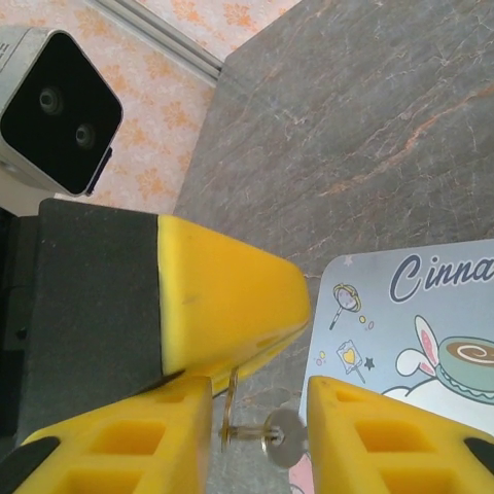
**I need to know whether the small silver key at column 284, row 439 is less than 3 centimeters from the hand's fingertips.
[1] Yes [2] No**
[1] Yes

